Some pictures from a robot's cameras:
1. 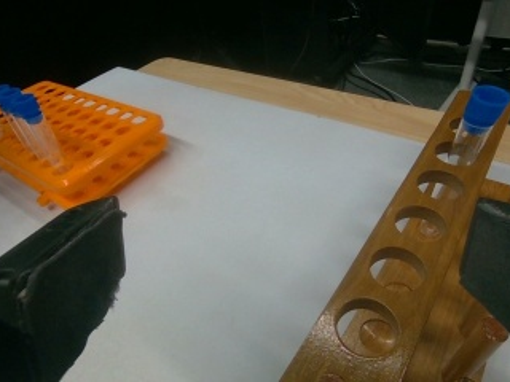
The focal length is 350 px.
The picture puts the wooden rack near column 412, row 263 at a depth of 15 centimeters.
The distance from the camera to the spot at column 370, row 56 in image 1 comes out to 194 centimeters.
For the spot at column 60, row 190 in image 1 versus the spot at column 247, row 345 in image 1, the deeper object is the spot at column 60, row 190 in image 1.
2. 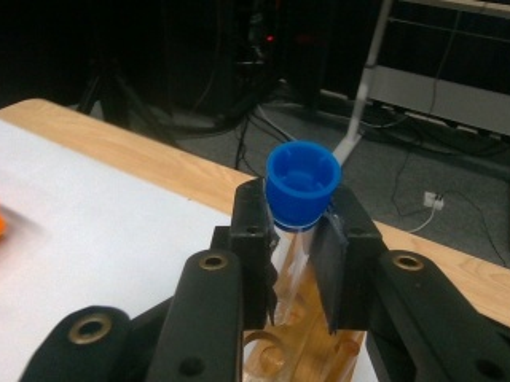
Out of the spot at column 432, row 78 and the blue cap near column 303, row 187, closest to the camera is the blue cap near column 303, row 187.
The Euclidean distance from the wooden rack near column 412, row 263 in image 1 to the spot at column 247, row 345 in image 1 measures 12 centimeters.
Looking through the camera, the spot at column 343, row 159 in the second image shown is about 156 centimeters away.
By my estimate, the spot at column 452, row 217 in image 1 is 16 centimeters from the camera.
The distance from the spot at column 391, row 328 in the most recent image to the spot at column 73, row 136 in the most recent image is 54 centimeters.
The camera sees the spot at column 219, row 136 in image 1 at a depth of 40 centimeters.
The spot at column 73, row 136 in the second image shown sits 50 centimeters from the camera.
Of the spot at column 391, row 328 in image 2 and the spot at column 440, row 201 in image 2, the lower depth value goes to the spot at column 391, row 328 in image 2.
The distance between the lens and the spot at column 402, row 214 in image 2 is 133 centimeters.
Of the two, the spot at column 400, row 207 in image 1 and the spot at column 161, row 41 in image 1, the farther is the spot at column 161, row 41 in image 1.
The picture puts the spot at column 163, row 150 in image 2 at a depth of 49 centimeters.
